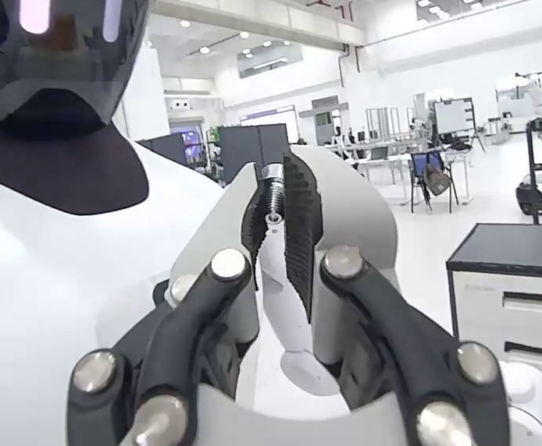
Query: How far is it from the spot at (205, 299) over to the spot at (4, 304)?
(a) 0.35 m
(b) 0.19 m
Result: (b)
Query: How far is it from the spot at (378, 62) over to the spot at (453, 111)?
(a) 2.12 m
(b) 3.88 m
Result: (a)
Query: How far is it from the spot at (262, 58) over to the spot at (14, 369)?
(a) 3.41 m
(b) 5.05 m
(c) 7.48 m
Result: (c)
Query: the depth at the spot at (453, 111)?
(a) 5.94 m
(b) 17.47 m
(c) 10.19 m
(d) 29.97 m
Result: (a)
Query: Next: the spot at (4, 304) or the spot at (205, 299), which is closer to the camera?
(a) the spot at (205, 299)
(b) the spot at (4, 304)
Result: (a)
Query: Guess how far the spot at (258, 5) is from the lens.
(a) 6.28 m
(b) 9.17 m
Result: (a)
